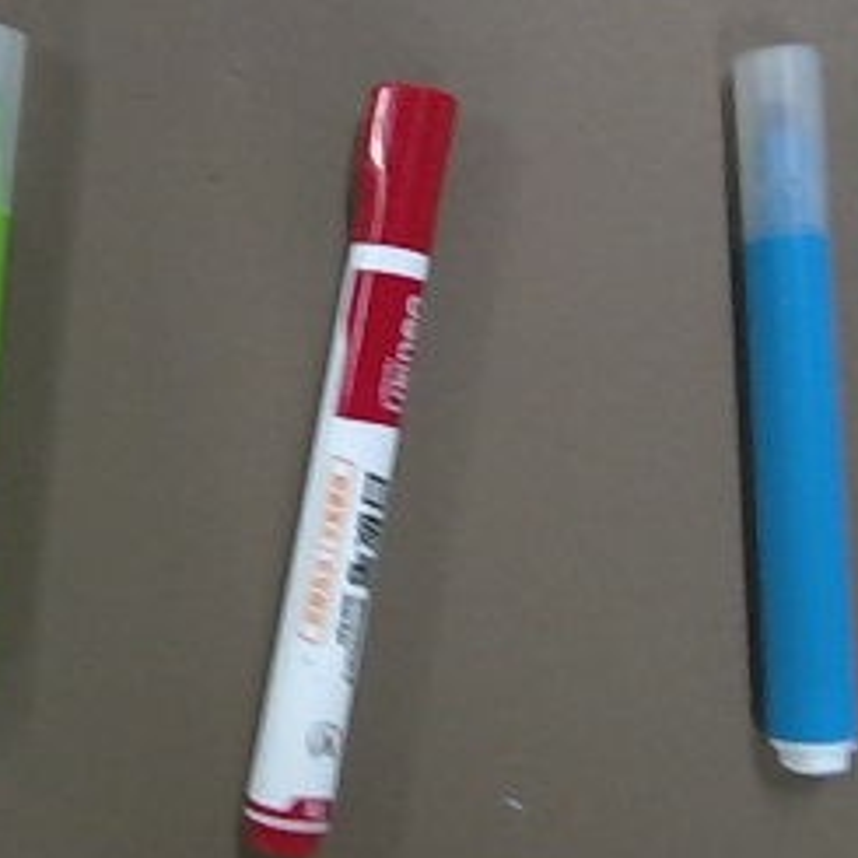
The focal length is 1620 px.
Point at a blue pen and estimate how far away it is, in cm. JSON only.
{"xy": [800, 492], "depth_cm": 29.3}
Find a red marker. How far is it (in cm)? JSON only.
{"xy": [411, 117], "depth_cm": 30.3}
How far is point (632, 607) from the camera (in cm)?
30.4
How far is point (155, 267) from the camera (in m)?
0.316
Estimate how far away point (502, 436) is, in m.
0.309
